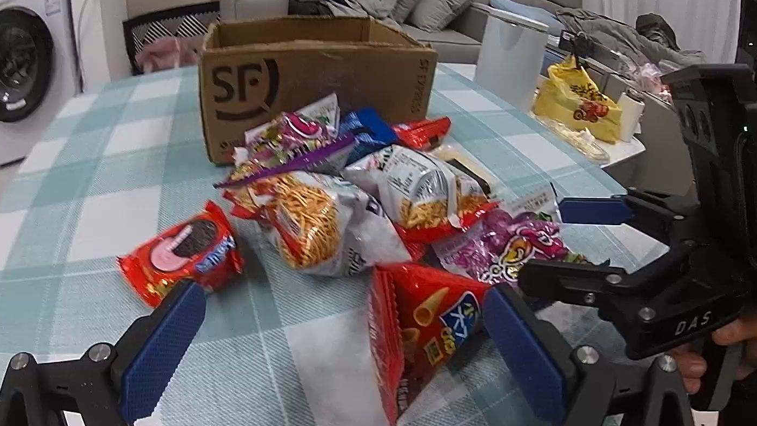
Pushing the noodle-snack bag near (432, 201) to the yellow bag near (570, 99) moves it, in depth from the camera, farther
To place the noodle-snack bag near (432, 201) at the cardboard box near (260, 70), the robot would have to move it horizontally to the left in the image.
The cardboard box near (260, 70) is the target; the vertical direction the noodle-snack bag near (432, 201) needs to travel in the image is up.
